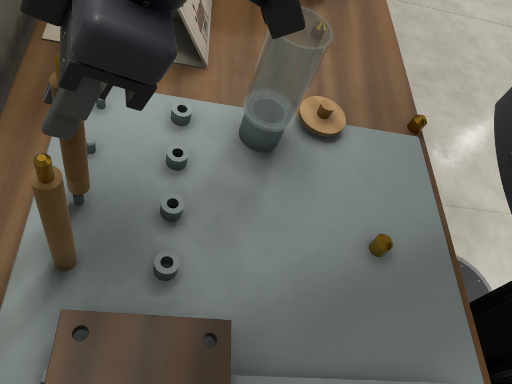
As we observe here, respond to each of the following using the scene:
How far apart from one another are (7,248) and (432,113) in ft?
5.888

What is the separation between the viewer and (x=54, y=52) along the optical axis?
52.5 cm

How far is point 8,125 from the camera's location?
459 mm

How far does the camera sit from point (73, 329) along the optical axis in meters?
0.336

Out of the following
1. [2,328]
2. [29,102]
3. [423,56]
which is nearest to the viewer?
[2,328]

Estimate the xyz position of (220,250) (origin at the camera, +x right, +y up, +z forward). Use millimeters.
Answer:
(-34, -56, 435)

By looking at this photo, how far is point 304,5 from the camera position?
0.698 metres

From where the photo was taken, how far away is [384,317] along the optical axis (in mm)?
440

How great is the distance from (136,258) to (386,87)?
1.393 ft

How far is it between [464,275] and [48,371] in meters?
1.085

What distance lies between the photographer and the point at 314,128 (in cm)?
53.4

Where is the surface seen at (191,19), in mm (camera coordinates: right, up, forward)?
(-75, 201, 533)

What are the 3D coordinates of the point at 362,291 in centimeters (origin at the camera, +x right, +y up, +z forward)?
(10.5, -9.8, 44.9)

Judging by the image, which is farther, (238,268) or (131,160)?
(131,160)

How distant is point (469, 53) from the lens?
86.14 inches

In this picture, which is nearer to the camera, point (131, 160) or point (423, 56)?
point (131, 160)

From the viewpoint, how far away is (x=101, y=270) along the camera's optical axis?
396 millimetres

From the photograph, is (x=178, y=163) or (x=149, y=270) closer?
(x=149, y=270)

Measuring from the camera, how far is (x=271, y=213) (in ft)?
1.547

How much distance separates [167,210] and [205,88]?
193mm

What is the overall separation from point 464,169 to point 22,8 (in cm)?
176.6

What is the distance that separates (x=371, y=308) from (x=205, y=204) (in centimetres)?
19.1

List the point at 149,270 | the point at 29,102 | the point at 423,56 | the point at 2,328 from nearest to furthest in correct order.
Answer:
the point at 2,328 < the point at 149,270 < the point at 29,102 < the point at 423,56
